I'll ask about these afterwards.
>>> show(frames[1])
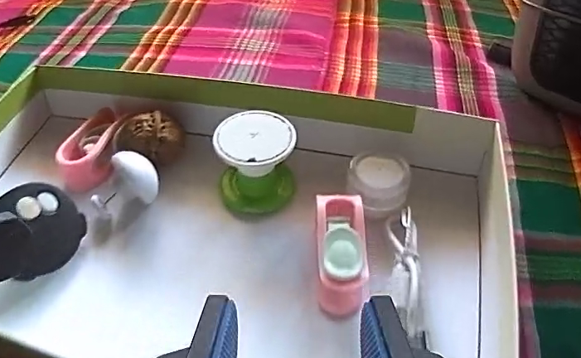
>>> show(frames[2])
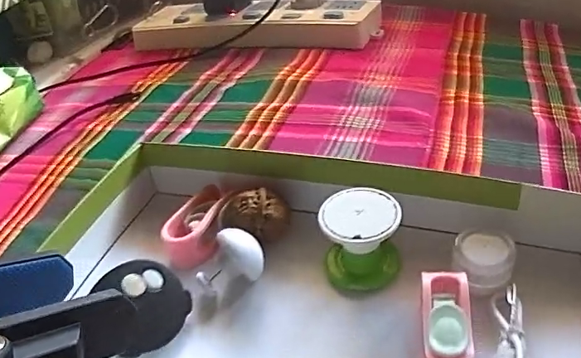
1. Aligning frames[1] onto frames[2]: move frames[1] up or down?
down
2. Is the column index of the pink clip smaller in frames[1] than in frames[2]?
yes
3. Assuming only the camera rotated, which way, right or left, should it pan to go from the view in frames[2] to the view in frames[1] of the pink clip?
right
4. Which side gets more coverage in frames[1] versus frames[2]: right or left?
right
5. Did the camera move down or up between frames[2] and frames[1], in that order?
down
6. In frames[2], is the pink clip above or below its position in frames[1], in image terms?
below
